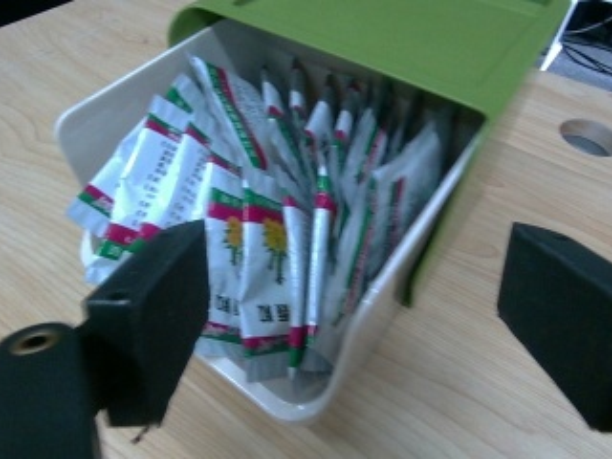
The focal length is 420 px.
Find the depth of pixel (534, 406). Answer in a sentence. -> The estimated depth of pixel (534, 406) from the camera is 20.1 cm.
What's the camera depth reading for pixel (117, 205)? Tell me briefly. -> In camera coordinates, pixel (117, 205) has a depth of 16.8 cm.
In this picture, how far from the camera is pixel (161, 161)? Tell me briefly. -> The depth at pixel (161, 161) is 17.9 cm.
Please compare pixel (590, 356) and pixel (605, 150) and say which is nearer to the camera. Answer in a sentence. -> Of pixel (590, 356) and pixel (605, 150), the lower depth value goes to pixel (590, 356).
